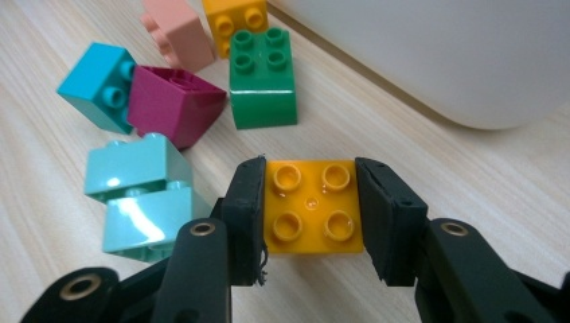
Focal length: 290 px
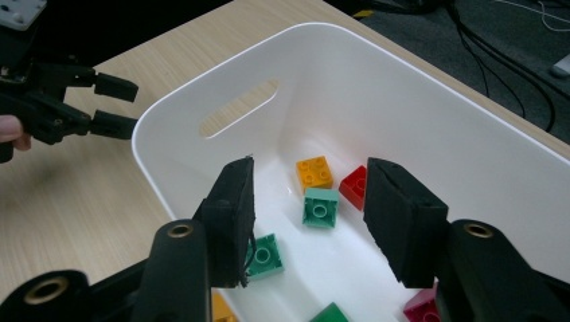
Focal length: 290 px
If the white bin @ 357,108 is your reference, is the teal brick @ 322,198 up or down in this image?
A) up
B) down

B

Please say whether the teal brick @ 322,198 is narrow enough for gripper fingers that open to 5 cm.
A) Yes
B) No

A

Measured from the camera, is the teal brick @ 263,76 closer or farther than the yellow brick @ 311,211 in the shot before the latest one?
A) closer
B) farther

B

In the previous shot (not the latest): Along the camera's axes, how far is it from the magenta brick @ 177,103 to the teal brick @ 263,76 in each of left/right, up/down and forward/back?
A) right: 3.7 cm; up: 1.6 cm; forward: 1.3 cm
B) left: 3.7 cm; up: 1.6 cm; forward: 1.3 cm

A

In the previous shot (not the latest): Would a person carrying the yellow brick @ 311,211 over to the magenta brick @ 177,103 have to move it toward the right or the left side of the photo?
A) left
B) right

A

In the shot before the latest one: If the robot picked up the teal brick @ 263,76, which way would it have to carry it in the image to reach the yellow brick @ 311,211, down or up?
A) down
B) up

A

